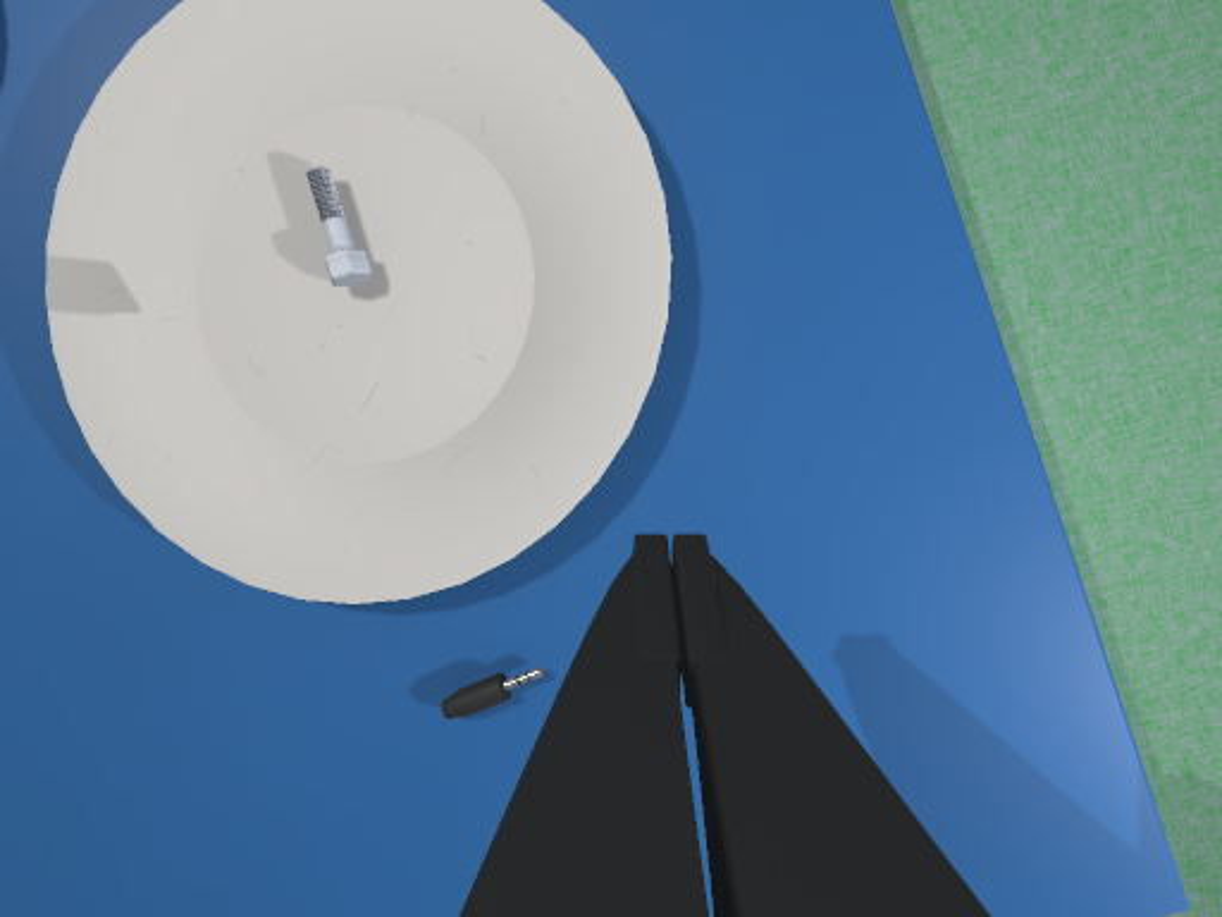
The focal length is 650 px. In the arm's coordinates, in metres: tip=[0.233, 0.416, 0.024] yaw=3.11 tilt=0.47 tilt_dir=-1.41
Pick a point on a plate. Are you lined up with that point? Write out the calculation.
Plate: at (390, 371)
Going straight down, the gripper lands at: (673, 506)
Error right in the image ≈ -0.097 m
Error up in the image ≈ 0.046 m
Image right, in the arm's axes = (cos(yaw), sin(yaw)) = (cos(3.11), sin(3.11)) = (-1.000, 0.032)
Image up, in the arm's axes = (-sin(yaw), cos(yaw)) = (-0.032, -1.000)
Move = error right × image right + error up × image up = -0.097 × (-1.000, 0.032) + 0.046 × (-0.032, -1.000) = (0.096, -0.049) m
New position = tip + move = (0.233, 0.416) + (0.096, -0.049) = (0.329, 0.367) m
Distance to move = √(0.096² + (-0.049)²) = 0.108 m
Lined up (within 0.02 m)? 0.108 ≥ 0.02, so no
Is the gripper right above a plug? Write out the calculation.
Plug: at (485, 693)
Going straight down, the gripper lands at: (673, 506)
Error right in the image ≈ -0.062 m
Error up in the image ≈ -0.062 m
Image right, in the arm's axes = (cos(yaw), sin(yaw)) = (cos(3.11), sin(3.11)) = (-1.000, 0.032)
Image up, in the arm's axes = (-sin(yaw), cos(yaw)) = (-0.032, -1.000)
Move = error right × image right + error up × image up = -0.062 × (-1.000, 0.032) + (-0.062) × (-0.032, -1.000) = (0.064, 0.060) m
New position = tip + move = (0.233, 0.416) + (0.064, 0.060) = (0.297, 0.476) m
Distance to move = √(0.064² + 0.060²) = 0.088 m
Lined up (within 0.02 m)? 0.088 ≥ 0.02, so no
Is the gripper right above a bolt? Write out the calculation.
Bolt: at (337, 230)
Going straight down, the gripper lands at: (673, 506)
Error right in the image ≈ -0.110 m
Error up in the image ≈ 0.091 m
Image right, in the arm's axes = (cos(yaw), sin(yaw)) = (cos(3.11), sin(3.11)) = (-1.000, 0.032)
Image up, in the arm's axes = (-sin(yaw), cos(yaw)) = (-0.032, -1.000)
Move = error right × image right + error up × image up = -0.110 × (-1.000, 0.032) + 0.091 × (-0.032, -1.000) = (0.107, -0.095) m
New position = tip + move = (0.233, 0.416) + (0.107, -0.095) = (0.340, 0.321) m
Distance to move = √(0.107² + (-0.095)²) = 0.143 m
Lined up (within 0.02 m)? 0.143 ≥ 0.02, so no
